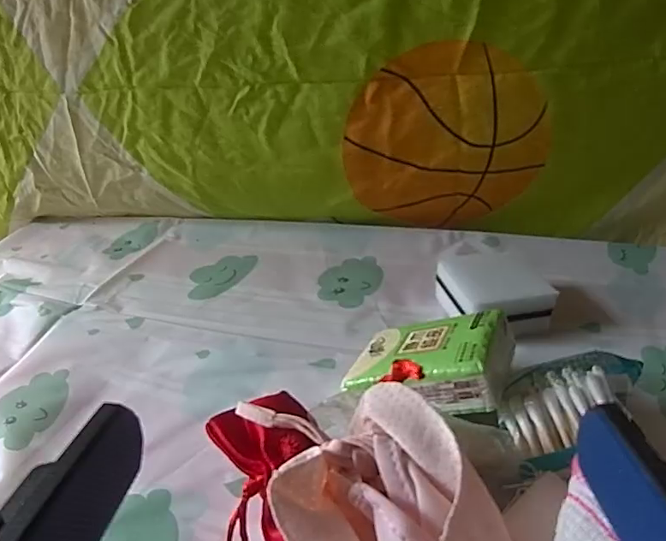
| farther from lens, point (330, 472) or point (622, 484) | Point (330, 472). |
| Euclidean point (225, 270)–point (325, 278) | 79 millimetres. |
| point (102, 20) camera depth | 358 millimetres. |
| distance camera to point (340, 211) | 411 millimetres. |
